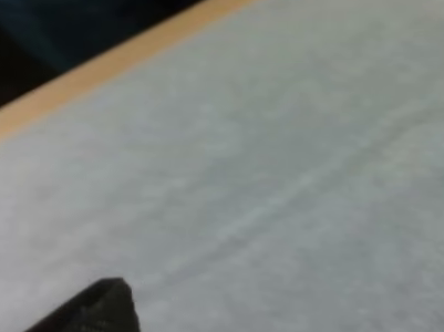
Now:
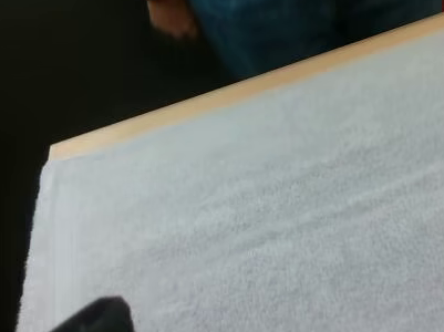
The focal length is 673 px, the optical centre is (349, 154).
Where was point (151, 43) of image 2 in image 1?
out of view
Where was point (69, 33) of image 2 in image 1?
out of view
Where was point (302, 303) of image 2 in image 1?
out of view
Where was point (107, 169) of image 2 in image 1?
out of view
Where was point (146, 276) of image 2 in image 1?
out of view
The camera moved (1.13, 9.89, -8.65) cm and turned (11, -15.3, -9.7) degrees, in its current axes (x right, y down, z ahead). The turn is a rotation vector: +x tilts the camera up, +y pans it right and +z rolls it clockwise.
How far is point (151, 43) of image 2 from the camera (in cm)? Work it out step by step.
Match in image 1: out of view, so can't triangulate
Estimated depth ≈ 114.0 cm
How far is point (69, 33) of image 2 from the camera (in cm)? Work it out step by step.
Match in image 1: out of view, so can't triangulate
Estimated depth ≈ 110.4 cm
